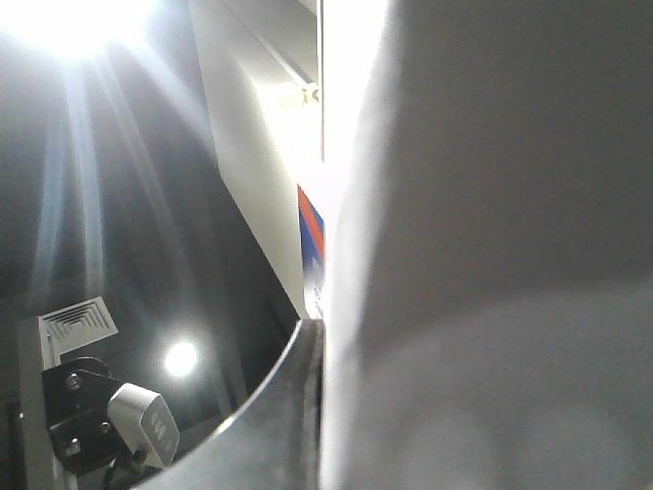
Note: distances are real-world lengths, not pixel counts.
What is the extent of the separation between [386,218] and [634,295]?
3.5 centimetres

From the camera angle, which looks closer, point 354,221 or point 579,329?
point 579,329

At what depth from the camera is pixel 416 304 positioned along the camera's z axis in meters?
0.073

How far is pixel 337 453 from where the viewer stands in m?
0.066

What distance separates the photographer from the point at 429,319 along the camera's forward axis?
72 millimetres

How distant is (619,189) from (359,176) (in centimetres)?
3.9

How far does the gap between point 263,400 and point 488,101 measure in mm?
56

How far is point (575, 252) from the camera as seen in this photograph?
68 millimetres

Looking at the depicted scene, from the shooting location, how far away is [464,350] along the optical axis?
0.067m

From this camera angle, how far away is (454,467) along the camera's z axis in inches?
2.43

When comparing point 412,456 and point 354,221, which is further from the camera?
point 354,221

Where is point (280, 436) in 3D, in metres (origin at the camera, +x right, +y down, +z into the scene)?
(-0.006, 0.027, 0.067)

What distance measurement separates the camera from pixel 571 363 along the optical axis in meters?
0.063

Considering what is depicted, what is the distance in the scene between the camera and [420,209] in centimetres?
7.6

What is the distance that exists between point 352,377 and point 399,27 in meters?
0.057

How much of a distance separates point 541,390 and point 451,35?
0.054 meters

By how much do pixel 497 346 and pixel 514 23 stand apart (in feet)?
0.155

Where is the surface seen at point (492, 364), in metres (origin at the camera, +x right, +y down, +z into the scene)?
(0.021, 0.017, 0.065)

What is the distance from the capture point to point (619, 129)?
0.234ft

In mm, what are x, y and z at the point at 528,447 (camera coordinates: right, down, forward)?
(24, 26, 60)
